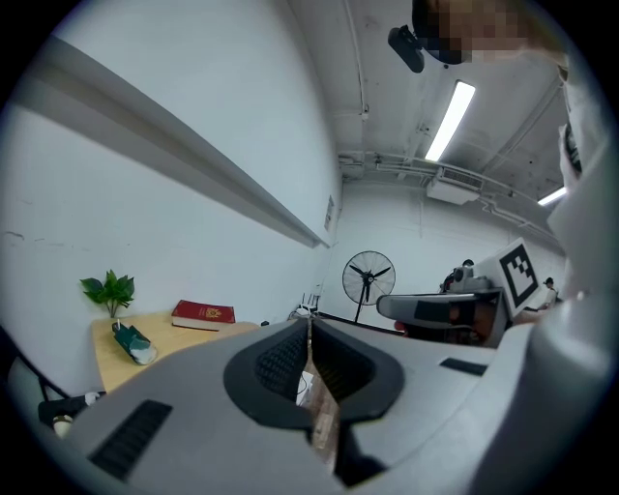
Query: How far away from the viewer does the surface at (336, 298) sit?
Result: ~2.95 metres
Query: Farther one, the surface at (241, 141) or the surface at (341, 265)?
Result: the surface at (341, 265)
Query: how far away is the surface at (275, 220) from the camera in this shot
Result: ~1.30 metres
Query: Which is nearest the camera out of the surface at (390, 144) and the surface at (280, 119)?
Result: the surface at (280, 119)
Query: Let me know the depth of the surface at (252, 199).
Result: ~0.98 metres
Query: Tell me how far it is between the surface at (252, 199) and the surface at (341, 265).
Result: ~2.43 metres
